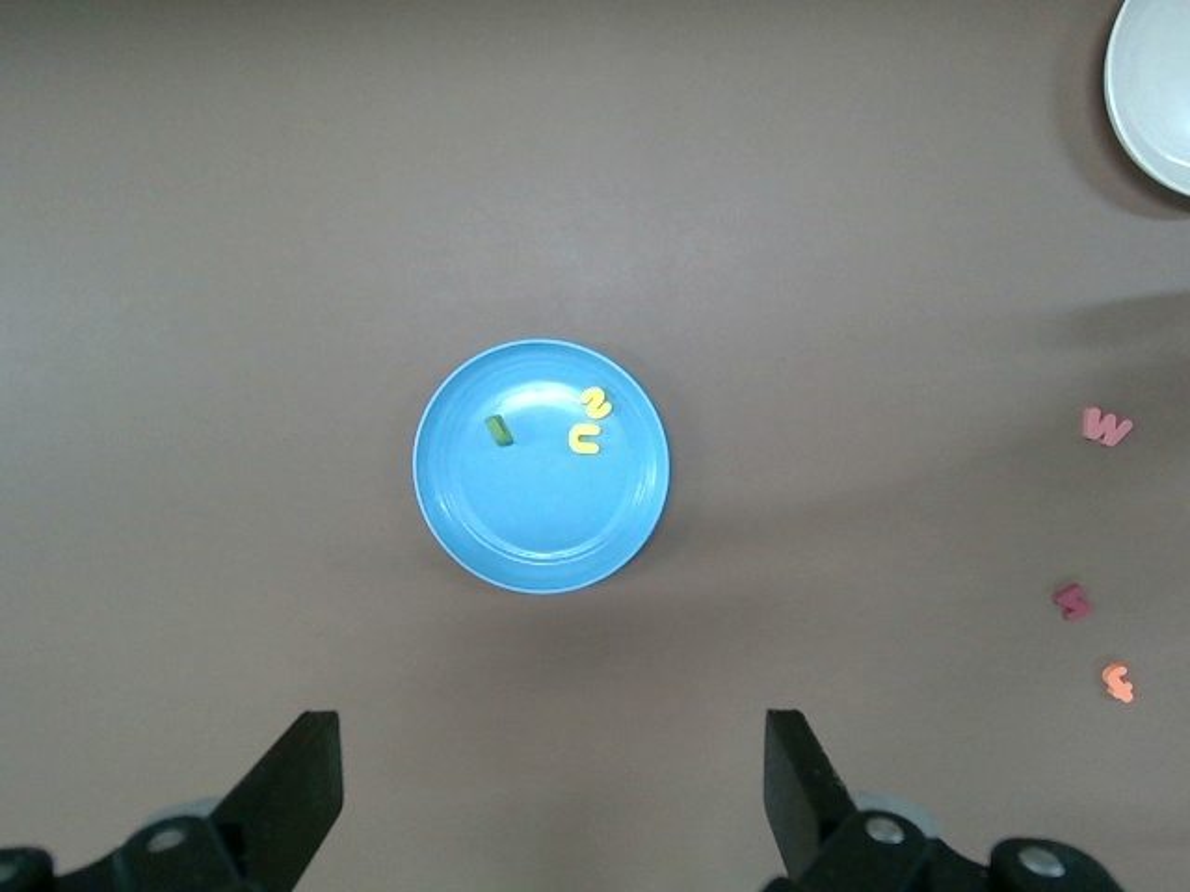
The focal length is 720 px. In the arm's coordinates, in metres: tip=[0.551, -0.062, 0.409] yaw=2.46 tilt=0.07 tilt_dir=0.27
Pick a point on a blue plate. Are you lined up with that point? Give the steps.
Blue plate: pixel (543, 515)
Where the gripper would land: (608, 459)
Offset right in the picture ≈ -0.052 m
Offset up in the picture ≈ -0.044 m
Picture right, in the arm's axes = (cos(yaw), sin(yaw)) = (cos(2.46), sin(2.46)) = (-0.777, 0.630)
Picture up, in the arm's axes = (-sin(yaw), cos(yaw)) = (-0.630, -0.777)
Move = offset right · picture right + offset up · picture up = -0.052 · (-0.777, 0.630) + (-0.044) · (-0.630, -0.777) = (0.068, 0.001) m
New position = tip + move = (0.551, -0.062) + (0.068, 0.001) = (0.619, -0.061) m
Length of the move = √(0.068² + 0.001²) = 0.068 m
Lined up (within 0.02 m)? 0.068 ≥ 0.02, so no
